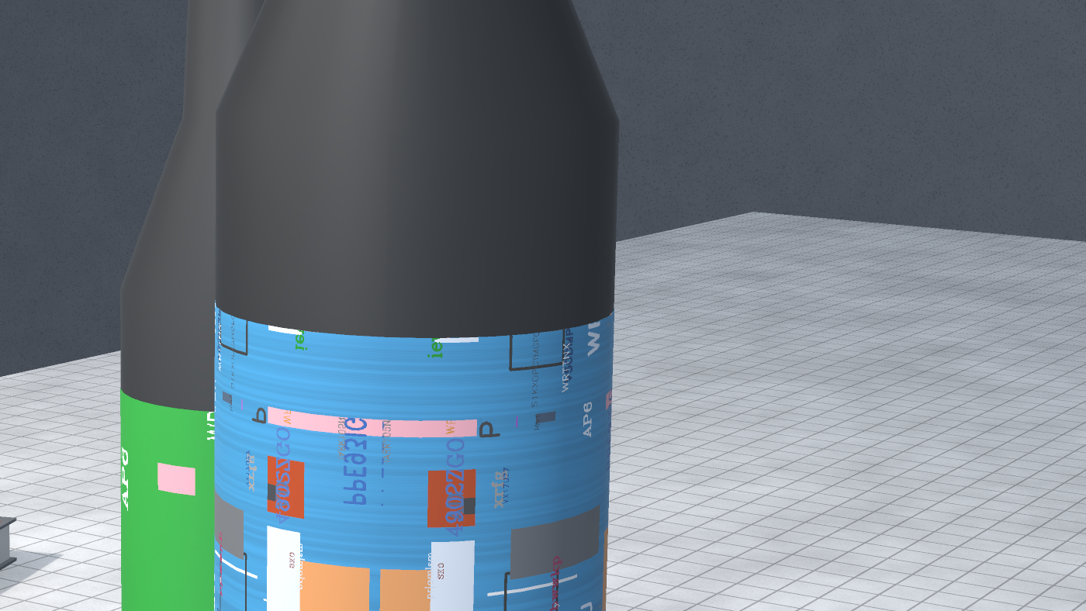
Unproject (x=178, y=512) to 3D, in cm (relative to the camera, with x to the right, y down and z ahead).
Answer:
(-8.0, 4.6, 52.9)

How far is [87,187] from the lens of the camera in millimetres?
4283

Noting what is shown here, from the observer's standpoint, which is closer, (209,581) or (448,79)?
(448,79)

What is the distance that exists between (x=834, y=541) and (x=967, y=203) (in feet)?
9.57

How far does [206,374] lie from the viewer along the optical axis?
1.713 feet

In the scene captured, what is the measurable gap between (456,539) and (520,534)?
1.2 centimetres

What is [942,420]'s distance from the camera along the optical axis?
1.10m

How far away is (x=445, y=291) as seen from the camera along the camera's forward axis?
420 mm

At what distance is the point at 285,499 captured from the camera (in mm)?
432

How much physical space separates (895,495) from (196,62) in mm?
489

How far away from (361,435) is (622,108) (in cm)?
350.3

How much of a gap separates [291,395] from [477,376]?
0.111 ft

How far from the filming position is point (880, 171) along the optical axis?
3.77 m

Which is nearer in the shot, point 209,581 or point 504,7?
point 504,7

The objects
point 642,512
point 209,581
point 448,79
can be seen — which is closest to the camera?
point 448,79

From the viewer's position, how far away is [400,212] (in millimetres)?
417

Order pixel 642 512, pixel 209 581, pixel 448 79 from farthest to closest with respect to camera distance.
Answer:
1. pixel 642 512
2. pixel 209 581
3. pixel 448 79

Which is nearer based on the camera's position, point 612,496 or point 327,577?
point 327,577

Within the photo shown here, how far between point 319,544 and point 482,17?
0.323ft

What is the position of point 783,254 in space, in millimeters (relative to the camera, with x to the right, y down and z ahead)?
(164, -35, 1629)

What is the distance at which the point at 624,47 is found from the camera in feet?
12.76

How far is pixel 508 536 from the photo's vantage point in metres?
0.43

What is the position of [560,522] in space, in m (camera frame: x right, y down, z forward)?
(0.003, 0.040, 0.439)
